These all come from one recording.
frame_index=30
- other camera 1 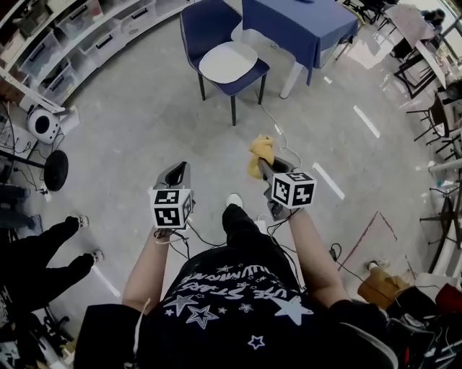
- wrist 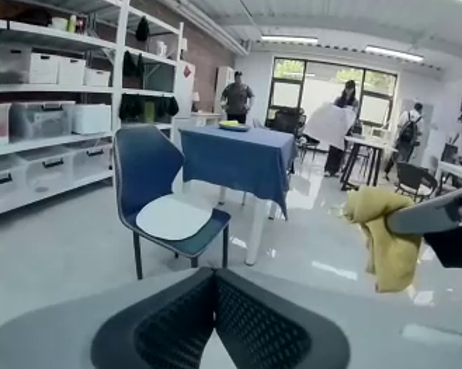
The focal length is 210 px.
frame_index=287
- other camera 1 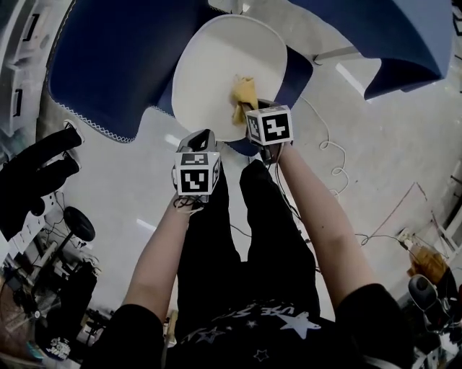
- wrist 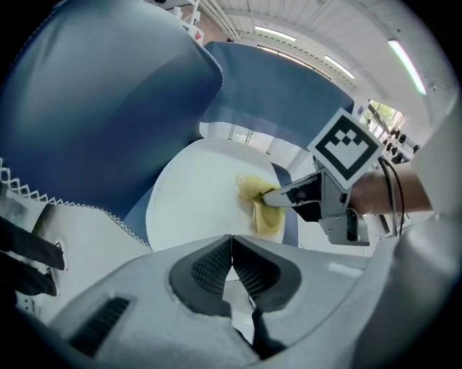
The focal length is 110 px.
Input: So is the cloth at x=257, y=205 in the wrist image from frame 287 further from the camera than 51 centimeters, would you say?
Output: no
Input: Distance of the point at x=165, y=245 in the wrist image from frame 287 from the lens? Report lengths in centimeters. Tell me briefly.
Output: Approximately 15 centimeters.
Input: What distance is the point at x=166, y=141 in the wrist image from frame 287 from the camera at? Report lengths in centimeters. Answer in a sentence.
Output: Its depth is about 23 centimeters.
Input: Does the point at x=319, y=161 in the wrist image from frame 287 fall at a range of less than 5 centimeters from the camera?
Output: no
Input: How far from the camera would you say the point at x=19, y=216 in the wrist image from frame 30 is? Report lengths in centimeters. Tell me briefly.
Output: 119 centimeters or so.
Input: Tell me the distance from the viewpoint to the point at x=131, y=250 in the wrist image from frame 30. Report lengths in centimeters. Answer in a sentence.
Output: I'd estimate 124 centimeters.
